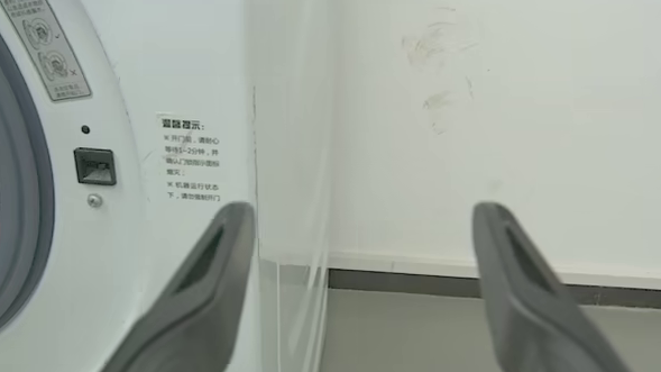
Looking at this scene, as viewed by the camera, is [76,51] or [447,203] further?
[447,203]

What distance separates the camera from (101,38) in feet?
0.93

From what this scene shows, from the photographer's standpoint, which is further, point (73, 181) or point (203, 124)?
point (73, 181)

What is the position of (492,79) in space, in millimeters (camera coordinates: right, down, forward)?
(258, -171, 874)

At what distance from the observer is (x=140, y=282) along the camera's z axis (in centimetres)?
35.2

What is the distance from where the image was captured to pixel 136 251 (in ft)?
1.15

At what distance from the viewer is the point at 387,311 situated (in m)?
1.00

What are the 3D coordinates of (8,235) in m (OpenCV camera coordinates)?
(-0.206, 0.031, 0.360)

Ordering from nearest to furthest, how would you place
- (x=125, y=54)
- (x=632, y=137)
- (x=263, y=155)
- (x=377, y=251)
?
1. (x=125, y=54)
2. (x=263, y=155)
3. (x=632, y=137)
4. (x=377, y=251)

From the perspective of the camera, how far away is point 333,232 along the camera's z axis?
1019 mm

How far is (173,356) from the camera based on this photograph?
80 mm

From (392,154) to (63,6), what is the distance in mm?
694

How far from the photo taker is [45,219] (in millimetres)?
358

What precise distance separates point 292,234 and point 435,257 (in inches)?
23.65

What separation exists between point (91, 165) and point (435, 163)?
0.69 metres

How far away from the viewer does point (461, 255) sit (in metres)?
1.00

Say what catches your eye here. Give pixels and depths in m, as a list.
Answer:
- white wall (559,12): 0.824 m

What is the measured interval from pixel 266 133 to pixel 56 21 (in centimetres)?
12.6
